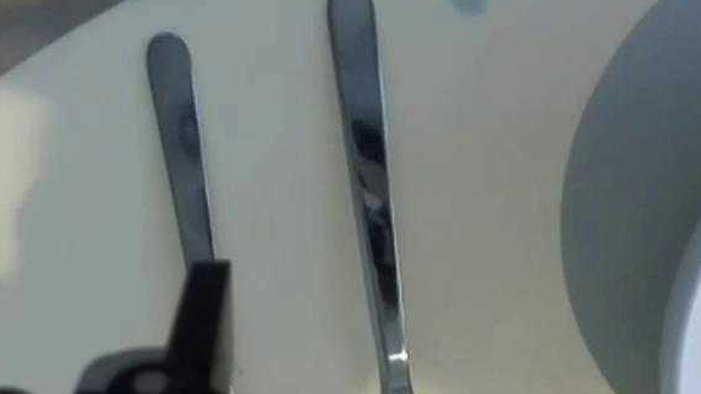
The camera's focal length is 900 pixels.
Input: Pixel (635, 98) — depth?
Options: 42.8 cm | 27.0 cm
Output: 27.0 cm
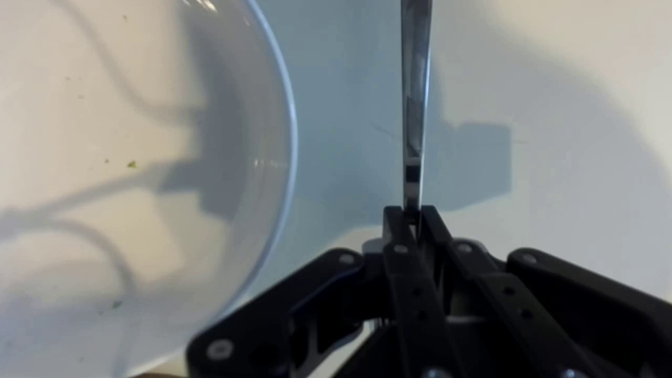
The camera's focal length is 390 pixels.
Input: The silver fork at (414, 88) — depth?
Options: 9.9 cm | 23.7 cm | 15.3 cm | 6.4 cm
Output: 15.3 cm
